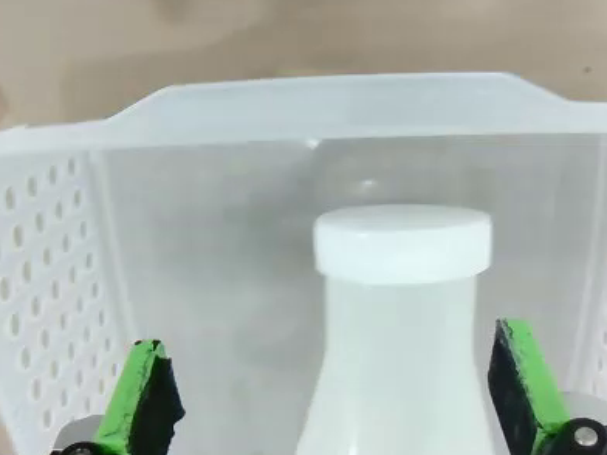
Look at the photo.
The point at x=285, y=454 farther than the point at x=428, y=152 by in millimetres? 53
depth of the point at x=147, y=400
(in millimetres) 116
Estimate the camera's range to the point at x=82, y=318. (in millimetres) 194
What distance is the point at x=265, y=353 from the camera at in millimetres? 217
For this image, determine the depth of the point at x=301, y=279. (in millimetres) 204
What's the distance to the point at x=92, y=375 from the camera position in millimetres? 198
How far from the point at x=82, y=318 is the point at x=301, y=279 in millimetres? 82
